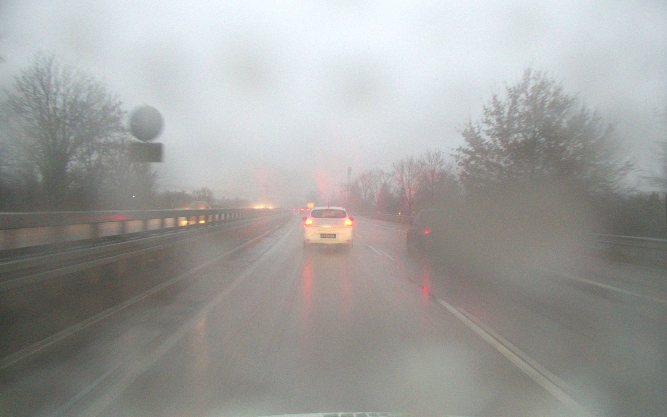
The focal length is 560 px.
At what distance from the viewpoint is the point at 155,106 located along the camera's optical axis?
12.3 metres

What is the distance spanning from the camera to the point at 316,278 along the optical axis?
1794 centimetres

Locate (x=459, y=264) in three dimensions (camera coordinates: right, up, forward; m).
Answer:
(3.72, -1.77, 17.35)

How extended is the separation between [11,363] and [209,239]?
46.1ft

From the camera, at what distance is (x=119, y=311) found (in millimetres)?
7842

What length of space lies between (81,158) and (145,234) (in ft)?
120

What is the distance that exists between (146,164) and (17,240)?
17.3 feet

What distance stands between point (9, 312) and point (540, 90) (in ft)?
135

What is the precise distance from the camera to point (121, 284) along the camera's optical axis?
9.73 meters

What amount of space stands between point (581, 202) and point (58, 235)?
3098 cm

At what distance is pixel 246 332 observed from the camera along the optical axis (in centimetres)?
678

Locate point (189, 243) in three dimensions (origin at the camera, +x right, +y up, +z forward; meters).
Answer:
(-4.35, -1.06, 16.30)

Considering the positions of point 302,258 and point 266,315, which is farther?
point 302,258

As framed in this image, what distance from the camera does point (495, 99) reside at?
142ft

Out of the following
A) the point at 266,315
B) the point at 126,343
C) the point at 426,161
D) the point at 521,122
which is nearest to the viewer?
the point at 126,343

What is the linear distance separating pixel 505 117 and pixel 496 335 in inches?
1486

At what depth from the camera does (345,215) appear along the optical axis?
18178 millimetres

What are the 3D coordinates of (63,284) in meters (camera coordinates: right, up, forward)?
(-4.63, -1.28, 9.44)

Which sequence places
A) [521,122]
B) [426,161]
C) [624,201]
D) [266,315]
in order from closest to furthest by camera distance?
[266,315]
[426,161]
[624,201]
[521,122]

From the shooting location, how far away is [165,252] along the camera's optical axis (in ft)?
44.9

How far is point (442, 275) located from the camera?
17399mm

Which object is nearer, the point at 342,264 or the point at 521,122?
the point at 342,264
